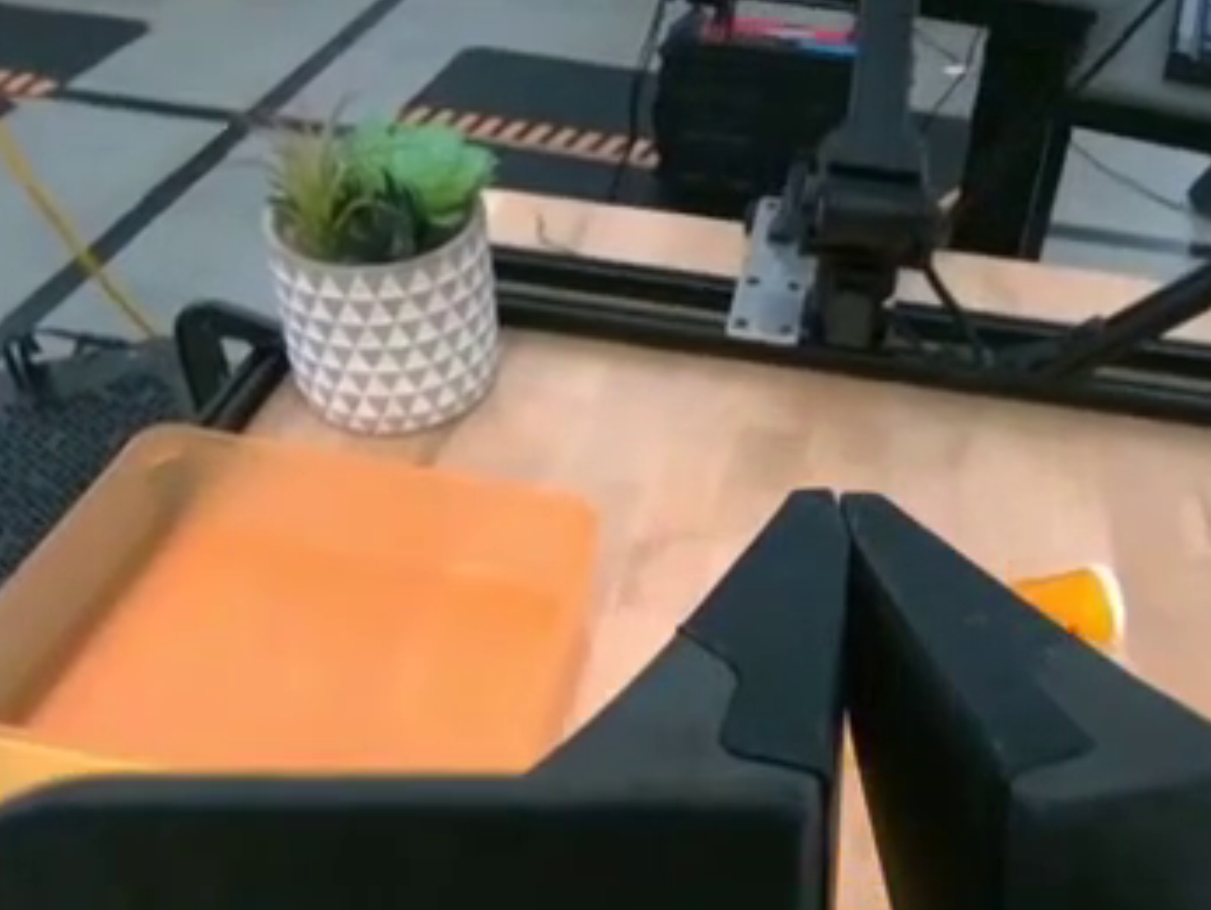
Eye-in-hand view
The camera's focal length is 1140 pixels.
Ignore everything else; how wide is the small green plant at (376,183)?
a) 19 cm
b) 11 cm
b) 11 cm

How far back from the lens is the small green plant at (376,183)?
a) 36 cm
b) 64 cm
b) 64 cm

